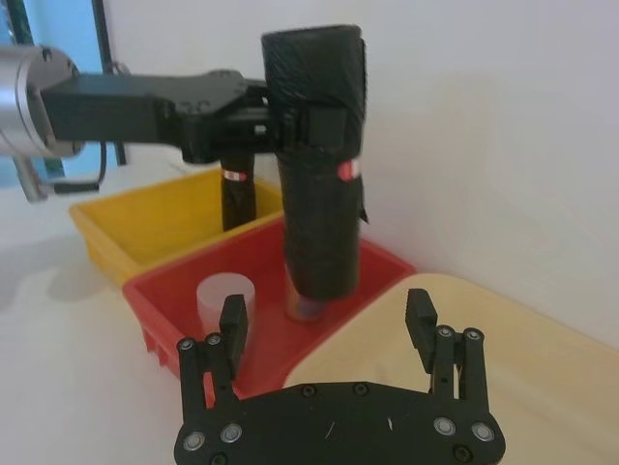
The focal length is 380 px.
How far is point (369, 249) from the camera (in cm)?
42.7
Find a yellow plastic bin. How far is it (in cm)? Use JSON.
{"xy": [136, 230], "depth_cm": 51.2}
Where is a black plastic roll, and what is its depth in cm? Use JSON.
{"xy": [314, 67], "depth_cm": 18.2}
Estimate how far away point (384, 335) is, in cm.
37.3
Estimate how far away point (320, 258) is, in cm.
23.8
